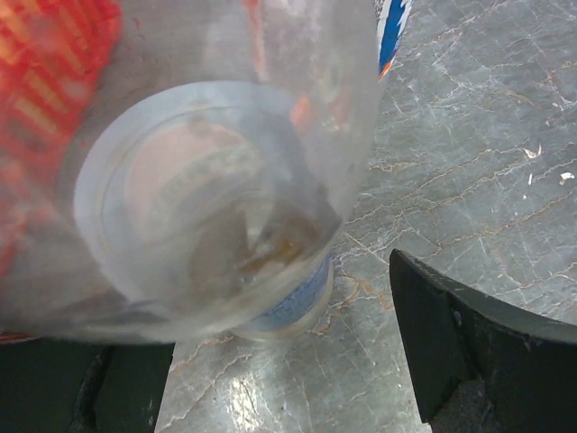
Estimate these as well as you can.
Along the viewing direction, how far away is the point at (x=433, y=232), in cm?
21.6 cm or so.
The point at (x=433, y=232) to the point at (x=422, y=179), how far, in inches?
It comes to 1.4 in.
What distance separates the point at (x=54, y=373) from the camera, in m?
Roughly 0.064 m.
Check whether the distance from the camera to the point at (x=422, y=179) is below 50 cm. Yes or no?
yes
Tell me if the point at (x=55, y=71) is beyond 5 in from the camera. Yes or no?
yes
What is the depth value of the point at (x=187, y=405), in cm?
Depth: 19.5 cm.
